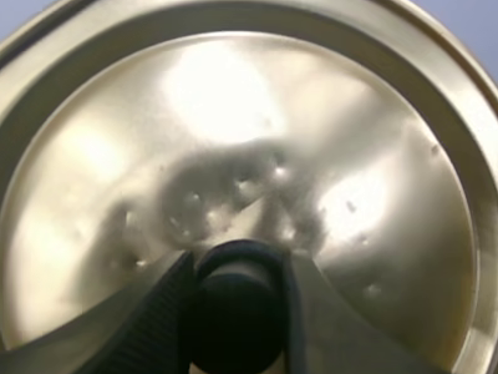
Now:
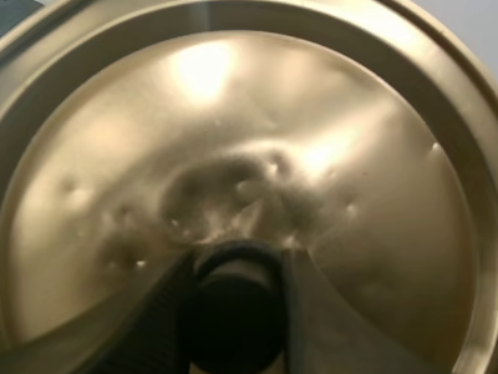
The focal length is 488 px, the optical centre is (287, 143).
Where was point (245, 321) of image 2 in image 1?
moved
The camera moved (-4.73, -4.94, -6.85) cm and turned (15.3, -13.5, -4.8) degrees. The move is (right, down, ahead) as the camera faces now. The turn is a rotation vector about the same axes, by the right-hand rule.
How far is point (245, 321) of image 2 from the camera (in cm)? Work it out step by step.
Same point in image 1: it moved, so can't triangulate
Estimated depth ≈ 10.9 cm
